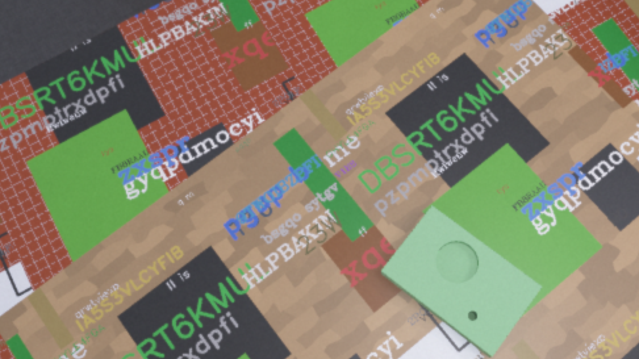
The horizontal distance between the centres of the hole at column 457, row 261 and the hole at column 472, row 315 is 4.5 cm.
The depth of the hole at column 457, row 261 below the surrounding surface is 0.7 cm.
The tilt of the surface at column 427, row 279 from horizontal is 0°.
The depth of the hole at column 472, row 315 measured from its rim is 1.5 cm.
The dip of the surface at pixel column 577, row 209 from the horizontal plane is 0°.
